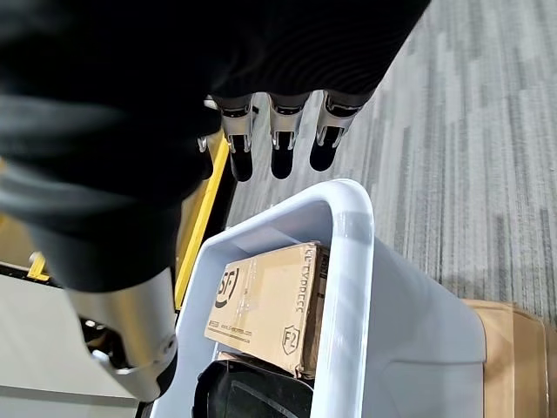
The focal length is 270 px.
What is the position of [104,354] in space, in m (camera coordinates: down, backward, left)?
(0.033, -0.068, 0.040)

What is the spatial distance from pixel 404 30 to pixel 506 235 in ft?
2.176

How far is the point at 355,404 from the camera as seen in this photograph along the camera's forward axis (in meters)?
0.141

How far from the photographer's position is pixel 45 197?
0.049 metres

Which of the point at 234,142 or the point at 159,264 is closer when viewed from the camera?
the point at 159,264

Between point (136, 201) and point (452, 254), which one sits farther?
point (452, 254)

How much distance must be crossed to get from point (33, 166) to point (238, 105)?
0.099 m

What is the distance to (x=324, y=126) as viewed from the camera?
0.146m

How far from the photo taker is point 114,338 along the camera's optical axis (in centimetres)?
6.6

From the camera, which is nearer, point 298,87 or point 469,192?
point 298,87

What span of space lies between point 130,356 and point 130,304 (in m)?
0.018

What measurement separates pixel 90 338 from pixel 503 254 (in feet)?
2.306

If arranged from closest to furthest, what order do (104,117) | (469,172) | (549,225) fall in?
(104,117) < (549,225) < (469,172)

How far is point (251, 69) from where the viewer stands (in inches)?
2.72

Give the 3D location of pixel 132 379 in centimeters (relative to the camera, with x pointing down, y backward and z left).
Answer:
(4.2, -7.4, 3.6)

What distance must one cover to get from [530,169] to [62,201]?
0.776 meters

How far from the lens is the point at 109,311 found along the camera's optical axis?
0.202 ft

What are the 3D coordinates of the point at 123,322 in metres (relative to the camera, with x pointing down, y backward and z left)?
(0.023, -0.064, 0.033)

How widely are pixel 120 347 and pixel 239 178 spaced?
13.2cm

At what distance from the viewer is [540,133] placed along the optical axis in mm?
561

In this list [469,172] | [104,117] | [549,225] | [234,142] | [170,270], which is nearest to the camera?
[104,117]

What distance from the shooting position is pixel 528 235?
0.521 meters

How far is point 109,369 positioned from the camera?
0.072 m
